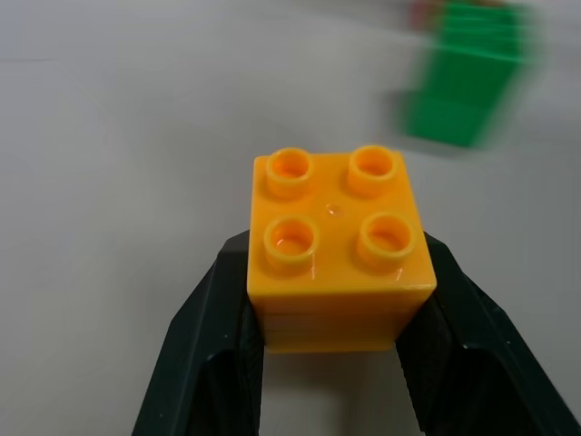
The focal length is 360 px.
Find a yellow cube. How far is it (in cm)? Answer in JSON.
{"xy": [341, 276], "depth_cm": 6.4}
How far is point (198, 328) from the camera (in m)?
0.06
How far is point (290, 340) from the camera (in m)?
0.08
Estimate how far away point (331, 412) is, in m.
0.08
